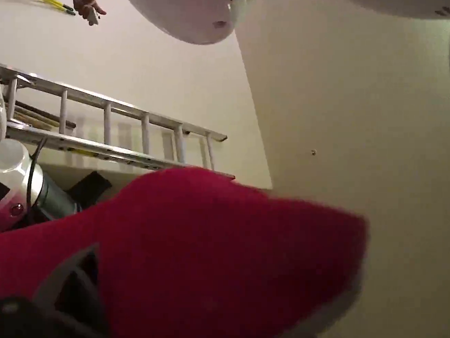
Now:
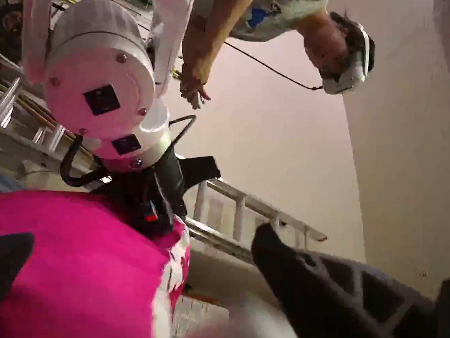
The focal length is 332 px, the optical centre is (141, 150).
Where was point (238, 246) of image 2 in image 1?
[148, 159]
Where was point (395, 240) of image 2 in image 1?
[285, 129]
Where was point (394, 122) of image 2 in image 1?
[274, 25]
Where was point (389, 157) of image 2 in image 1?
[273, 57]
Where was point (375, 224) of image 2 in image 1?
[267, 118]
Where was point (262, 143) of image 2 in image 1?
[157, 63]
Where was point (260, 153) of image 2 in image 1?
[157, 72]
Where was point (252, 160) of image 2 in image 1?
[150, 80]
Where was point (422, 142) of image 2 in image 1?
[299, 39]
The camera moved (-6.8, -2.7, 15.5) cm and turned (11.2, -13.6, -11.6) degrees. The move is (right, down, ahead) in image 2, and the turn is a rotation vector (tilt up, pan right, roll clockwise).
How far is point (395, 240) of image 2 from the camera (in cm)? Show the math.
Same point in image 1: (285, 129)
Lens distortion: too large to triangulate
Depth: about 219.4 cm
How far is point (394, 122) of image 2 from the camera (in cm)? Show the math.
Same point in image 1: (274, 25)
Lens distortion: too large to triangulate
Depth: about 261.8 cm
